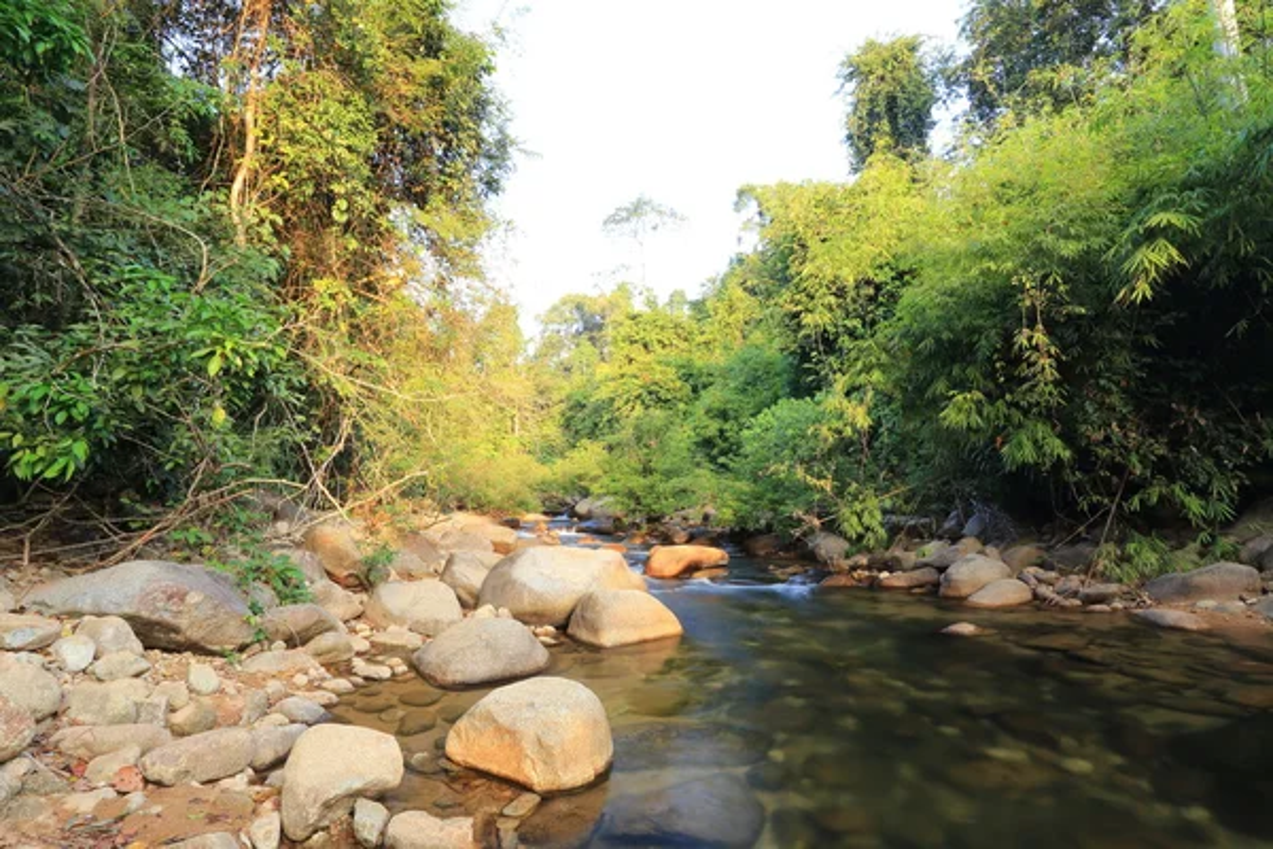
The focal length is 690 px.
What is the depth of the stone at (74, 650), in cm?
371.5
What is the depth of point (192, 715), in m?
3.659
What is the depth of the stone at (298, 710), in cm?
412.9
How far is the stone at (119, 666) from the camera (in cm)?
379.1
